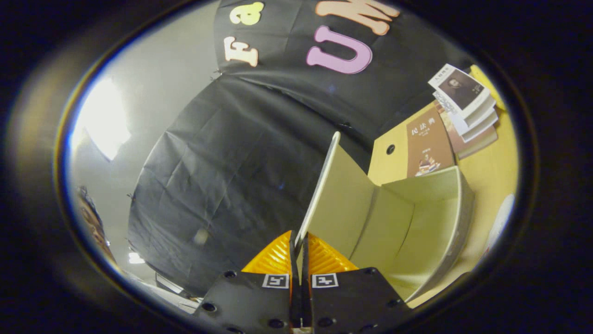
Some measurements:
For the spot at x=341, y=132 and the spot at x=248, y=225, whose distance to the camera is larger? The spot at x=341, y=132
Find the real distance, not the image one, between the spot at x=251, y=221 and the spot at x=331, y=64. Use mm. Around 1091 mm
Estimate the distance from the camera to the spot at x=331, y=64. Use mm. Around 596 mm
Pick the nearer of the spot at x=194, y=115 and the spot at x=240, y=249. The spot at x=240, y=249
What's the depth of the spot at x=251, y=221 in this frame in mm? Around 783 mm
